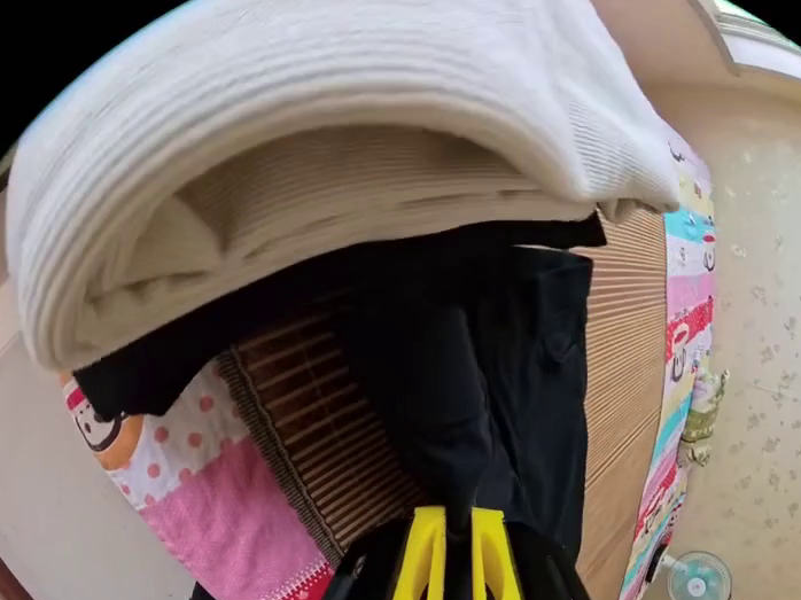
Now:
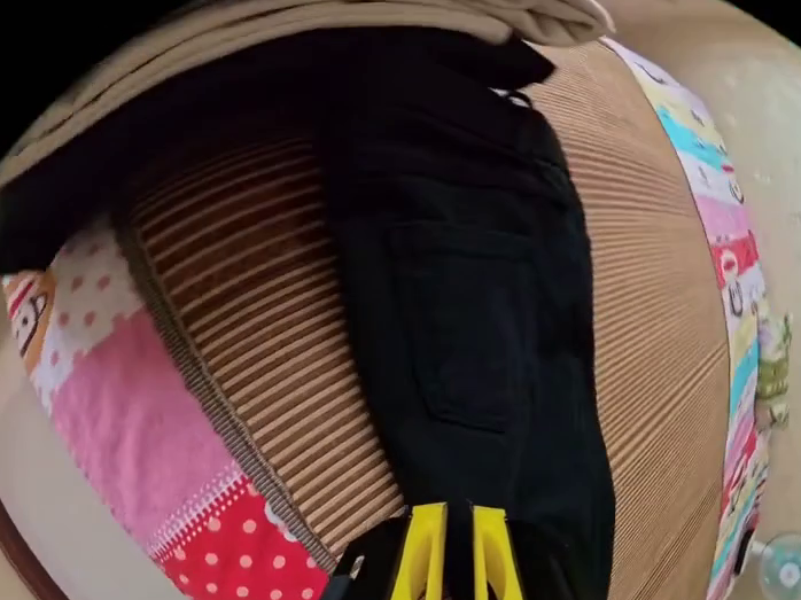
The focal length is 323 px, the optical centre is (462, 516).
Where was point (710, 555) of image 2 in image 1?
[623, 569]
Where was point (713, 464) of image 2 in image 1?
[632, 499]
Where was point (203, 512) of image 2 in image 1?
[298, 587]
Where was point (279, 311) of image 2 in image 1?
[361, 450]
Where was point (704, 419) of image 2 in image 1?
[627, 472]
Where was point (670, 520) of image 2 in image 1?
[590, 550]
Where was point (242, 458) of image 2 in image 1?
[329, 551]
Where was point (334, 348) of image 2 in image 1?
[394, 476]
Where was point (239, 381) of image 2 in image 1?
[331, 501]
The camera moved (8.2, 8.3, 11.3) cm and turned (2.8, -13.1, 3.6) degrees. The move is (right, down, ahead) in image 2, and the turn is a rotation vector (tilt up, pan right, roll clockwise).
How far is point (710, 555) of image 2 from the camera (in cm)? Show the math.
In image 1: (623, 569)
Lens distortion: too large to triangulate
Estimated depth: about 82.1 cm
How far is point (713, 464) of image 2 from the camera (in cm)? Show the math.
In image 1: (632, 499)
Lens distortion: too large to triangulate
Estimated depth: about 60.3 cm
